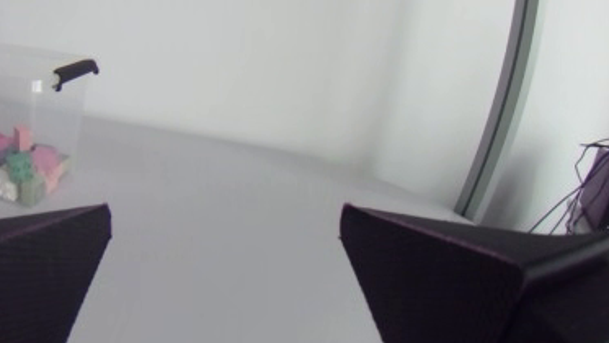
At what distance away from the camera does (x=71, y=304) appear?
7.1 centimetres

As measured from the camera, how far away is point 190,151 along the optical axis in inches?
27.16

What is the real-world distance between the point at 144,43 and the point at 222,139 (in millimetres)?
269

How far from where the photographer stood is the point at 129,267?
0.360 meters

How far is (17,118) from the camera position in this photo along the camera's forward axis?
310mm

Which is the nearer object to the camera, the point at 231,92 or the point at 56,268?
the point at 56,268

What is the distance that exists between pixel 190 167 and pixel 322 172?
27.0 cm

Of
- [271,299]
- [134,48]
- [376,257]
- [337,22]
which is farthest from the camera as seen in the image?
[337,22]

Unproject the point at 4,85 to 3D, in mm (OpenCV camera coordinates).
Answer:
(-303, -79, 280)

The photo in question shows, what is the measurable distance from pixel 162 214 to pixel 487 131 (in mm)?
624

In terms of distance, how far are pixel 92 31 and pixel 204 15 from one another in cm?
24.9

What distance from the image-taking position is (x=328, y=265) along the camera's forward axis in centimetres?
47.4

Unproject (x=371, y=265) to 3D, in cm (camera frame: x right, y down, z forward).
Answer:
(1.7, 2.4, 9.1)

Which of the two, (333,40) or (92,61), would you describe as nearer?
(92,61)

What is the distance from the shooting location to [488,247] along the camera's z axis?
0.189ft

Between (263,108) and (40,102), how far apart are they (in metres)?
0.520

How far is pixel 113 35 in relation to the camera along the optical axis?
66.2 cm

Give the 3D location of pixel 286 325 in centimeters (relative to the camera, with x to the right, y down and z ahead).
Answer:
(-1.2, 15.8, 35.7)

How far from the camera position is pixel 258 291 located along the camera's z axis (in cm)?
39.3

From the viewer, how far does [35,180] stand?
0.365 meters

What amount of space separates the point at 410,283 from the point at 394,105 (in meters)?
0.830

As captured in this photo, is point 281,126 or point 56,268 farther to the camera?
point 281,126

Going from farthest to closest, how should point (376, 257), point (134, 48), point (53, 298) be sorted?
point (134, 48) → point (376, 257) → point (53, 298)
